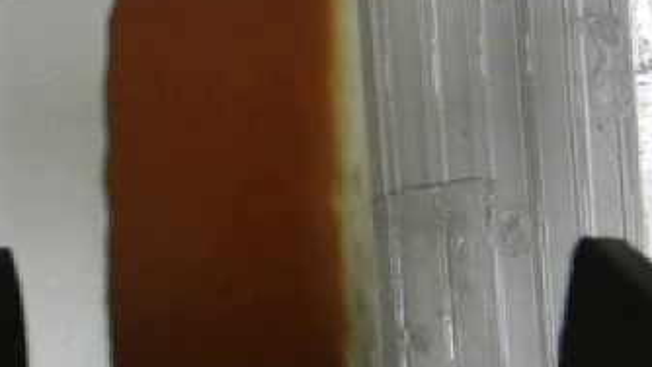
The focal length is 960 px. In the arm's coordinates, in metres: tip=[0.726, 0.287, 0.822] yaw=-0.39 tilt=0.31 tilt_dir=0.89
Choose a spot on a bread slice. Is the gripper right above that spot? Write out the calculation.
Bread slice: pixel (227, 221)
Spot straight below the gripper: (290, 312)
Error right in the picture ≈ -0.010 m
Error up in the picture ≈ 0.022 m
Picture right, in the arm's axes = (cos(yaw), sin(yaw)) = (cos(-0.39), sin(-0.39)) = (0.925, -0.380)
Picture up, in the arm's axes = (-sin(yaw), cos(yaw)) = (0.380, 0.925)
Move = error right × picture right + error up × picture up = -0.010 × (0.925, -0.380) + 0.022 × (0.380, 0.925) = (-0.001, 0.024) m
Target = tip + move = (0.726, 0.287) + (-0.001, 0.024) = (0.725, 0.311) m
Length of the move = √((-0.001)² + 0.024²) = 0.024 m
Lined up (within 0.02 m)? 0.024 ≥ 0.02, so no
